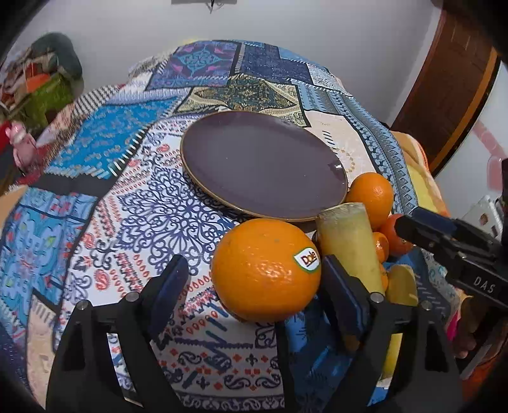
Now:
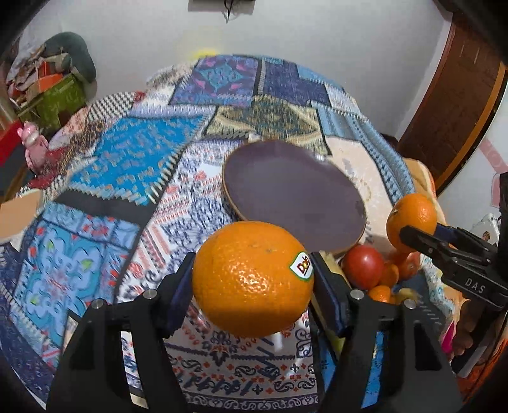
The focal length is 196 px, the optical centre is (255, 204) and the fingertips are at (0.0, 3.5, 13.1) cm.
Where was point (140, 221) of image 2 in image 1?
[99, 193]
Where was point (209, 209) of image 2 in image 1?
[168, 179]
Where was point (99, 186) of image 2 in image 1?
[69, 167]
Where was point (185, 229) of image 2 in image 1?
[140, 199]
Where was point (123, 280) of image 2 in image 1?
[75, 252]
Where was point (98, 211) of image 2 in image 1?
[66, 190]
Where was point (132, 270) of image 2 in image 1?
[85, 240]
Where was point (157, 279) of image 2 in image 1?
[106, 248]
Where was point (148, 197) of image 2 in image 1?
[110, 171]
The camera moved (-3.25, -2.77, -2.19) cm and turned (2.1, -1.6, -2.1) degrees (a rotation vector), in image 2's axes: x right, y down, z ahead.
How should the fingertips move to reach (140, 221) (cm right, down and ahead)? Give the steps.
Same point in image 1: (99, 193)
Lens distortion: too large to triangulate
Depth ≈ 17.7 cm
Right of the camera ≈ -11.9 cm
Down from the camera ≈ 1.7 cm
From the fingertips = (right, down, depth) - fingertips = (-11.9, 1.7, 17.7) - (0.0, 3.5, 13.1) = (-11.9, -1.8, 4.6) cm
Between the fingers? no
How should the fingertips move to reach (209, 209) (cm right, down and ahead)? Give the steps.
Same point in image 1: (168, 179)
Lens distortion: too large to triangulate
Depth ≈ 21.0 cm
Right of the camera = (x - centre x) × depth / focal length = (209 - 255) × 21.0 / 196 = -4.9 cm
Down from the camera = (y - centre y) × depth / focal length = (209 - 204) × 21.0 / 196 = 0.5 cm
From the fingertips = (right, down, depth) - fingertips = (-4.9, 0.5, 21.0) - (0.0, 3.5, 13.1) = (-4.9, -3.0, 7.9) cm
Between the fingers? no
